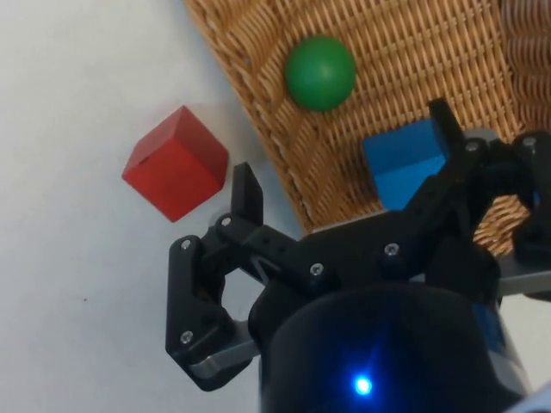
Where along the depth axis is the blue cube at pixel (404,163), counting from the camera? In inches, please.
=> 12.9
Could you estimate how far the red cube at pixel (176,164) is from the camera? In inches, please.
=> 13.4
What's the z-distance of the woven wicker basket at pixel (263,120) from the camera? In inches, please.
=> 12.4
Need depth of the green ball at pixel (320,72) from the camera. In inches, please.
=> 12.3
